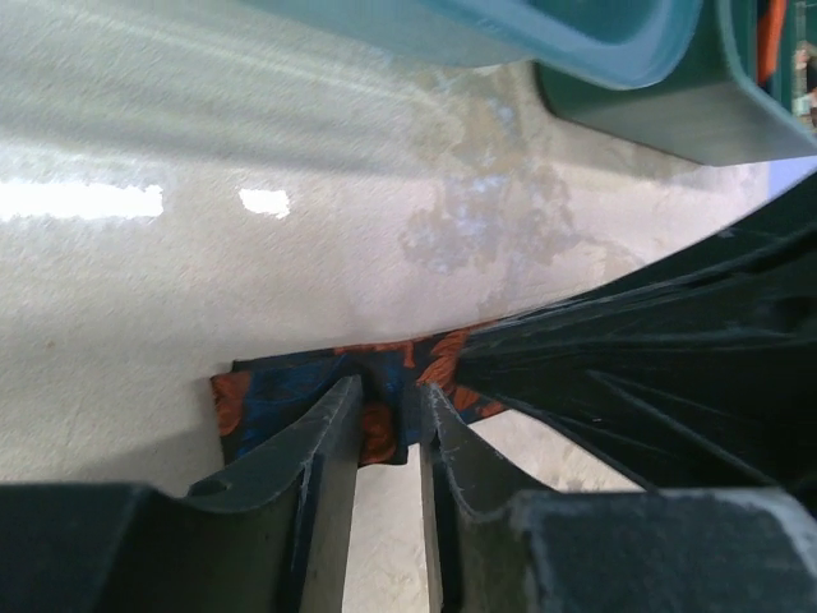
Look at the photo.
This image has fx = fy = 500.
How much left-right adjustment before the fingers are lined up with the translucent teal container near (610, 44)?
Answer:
right by 2.5 in
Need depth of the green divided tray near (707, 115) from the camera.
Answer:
approximately 9.7 in
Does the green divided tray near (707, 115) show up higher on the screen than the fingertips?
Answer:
yes
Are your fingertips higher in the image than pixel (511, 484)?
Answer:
yes
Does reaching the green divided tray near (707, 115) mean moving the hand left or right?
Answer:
right
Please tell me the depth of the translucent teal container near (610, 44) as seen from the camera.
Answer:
approximately 5.4 in
